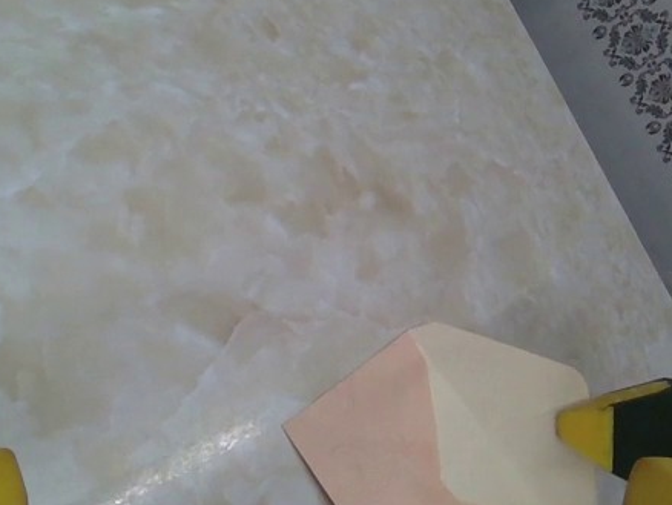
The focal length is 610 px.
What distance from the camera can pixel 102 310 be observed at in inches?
10.29

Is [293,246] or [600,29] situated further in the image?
[600,29]

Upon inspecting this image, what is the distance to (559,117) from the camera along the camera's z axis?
0.625 m

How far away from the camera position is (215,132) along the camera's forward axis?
339 millimetres

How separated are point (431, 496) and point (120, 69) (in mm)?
285

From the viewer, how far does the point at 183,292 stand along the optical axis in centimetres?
28.9

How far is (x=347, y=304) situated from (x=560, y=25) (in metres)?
0.513

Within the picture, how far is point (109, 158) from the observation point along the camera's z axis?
292mm

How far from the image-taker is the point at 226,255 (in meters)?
0.312

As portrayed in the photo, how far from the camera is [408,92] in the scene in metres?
0.473

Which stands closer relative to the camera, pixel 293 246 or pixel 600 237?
pixel 293 246

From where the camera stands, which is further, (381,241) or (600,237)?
(600,237)

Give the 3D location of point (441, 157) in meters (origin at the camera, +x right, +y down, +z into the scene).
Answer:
(0.080, -0.073, 0.467)

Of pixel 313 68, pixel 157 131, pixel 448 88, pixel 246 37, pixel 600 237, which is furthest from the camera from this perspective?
pixel 600 237

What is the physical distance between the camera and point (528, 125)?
575 millimetres

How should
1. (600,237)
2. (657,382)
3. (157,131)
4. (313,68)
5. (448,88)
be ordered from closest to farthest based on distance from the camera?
(157,131) < (657,382) < (313,68) < (448,88) < (600,237)

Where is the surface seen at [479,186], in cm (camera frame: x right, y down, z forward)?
(11.4, -5.2, 48.4)

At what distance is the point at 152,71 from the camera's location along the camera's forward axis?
329 millimetres

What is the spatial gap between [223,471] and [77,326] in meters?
0.091

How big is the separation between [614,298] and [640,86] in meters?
0.254

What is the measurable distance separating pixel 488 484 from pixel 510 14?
49.4cm

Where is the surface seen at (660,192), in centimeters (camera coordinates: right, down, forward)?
(35.4, -6.5, 66.6)

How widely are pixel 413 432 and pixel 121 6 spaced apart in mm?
289
